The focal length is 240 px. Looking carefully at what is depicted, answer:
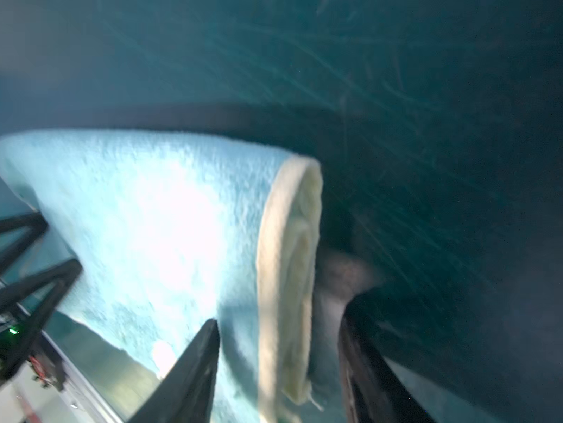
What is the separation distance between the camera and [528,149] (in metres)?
0.057

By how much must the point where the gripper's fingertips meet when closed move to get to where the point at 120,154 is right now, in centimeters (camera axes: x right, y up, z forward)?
(-6.6, 6.8, 0.3)

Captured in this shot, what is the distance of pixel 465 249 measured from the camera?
0.230ft

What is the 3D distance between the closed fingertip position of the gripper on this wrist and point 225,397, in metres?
0.042

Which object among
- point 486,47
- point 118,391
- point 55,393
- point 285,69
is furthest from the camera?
point 55,393

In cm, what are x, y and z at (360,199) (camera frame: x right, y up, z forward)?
(2.6, 0.4, 7.8)

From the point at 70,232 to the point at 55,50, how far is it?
10.3 centimetres

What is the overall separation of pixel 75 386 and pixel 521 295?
0.473m

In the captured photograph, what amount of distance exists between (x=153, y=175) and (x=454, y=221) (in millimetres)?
105

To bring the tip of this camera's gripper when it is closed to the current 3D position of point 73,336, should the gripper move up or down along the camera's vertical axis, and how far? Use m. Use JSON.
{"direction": "down", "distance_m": 0.089}

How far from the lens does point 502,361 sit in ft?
0.247

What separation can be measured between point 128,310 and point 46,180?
9.2 cm

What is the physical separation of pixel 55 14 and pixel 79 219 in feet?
0.345

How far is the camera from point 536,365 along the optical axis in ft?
0.235

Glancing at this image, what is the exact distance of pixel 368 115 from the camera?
70 millimetres

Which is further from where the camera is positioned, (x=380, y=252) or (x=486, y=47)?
(x=380, y=252)

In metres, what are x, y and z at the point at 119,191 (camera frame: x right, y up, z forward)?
(-0.075, 0.009, 0.108)

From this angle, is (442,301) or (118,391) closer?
(442,301)

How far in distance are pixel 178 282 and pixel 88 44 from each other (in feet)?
0.393

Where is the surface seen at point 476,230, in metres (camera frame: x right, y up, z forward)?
(0.053, -0.005, 0.067)

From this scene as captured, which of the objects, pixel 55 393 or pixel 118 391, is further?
pixel 55 393

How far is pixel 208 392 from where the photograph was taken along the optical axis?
86 mm

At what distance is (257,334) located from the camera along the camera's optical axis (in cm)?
8.7

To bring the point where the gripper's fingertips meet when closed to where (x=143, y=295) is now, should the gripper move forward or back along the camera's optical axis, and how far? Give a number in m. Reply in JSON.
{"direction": "forward", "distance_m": 0.036}

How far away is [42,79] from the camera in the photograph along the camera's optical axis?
0.456ft

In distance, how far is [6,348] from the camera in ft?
0.480

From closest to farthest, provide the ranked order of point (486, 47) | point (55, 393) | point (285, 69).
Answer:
point (486, 47), point (285, 69), point (55, 393)
